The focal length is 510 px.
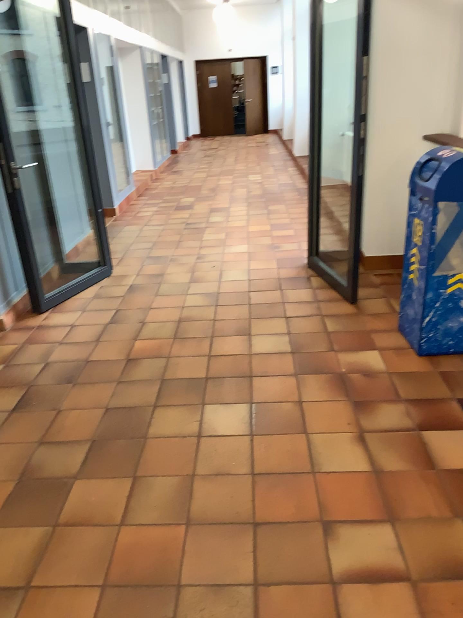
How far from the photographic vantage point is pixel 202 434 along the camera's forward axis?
234 centimetres

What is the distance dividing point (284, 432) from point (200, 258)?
2576mm

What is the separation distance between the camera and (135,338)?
10.7ft

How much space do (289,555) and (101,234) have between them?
129 inches

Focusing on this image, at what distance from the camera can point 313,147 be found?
405cm

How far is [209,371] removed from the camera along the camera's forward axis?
284cm

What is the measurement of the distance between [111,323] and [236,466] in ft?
5.53

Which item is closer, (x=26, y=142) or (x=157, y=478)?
(x=157, y=478)

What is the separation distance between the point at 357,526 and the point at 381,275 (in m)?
2.52

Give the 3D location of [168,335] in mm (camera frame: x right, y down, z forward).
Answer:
(-394, 213, 3273)

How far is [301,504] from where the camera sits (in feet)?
6.29

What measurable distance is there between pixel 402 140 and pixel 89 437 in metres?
3.05

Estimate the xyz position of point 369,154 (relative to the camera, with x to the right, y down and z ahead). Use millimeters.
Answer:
(1005, -1071, 3721)

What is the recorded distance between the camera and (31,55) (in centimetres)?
411

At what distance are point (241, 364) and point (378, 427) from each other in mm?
864

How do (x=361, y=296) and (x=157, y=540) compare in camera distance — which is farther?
(x=361, y=296)

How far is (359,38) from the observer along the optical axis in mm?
2953

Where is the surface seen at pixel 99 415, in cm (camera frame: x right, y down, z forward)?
(-65, 56, 252)

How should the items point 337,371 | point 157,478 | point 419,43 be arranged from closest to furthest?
point 157,478 < point 337,371 < point 419,43

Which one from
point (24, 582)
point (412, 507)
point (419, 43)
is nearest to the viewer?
point (24, 582)

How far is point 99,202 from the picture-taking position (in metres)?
4.31

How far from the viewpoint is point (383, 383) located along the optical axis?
8.65ft

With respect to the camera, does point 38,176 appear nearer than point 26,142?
No
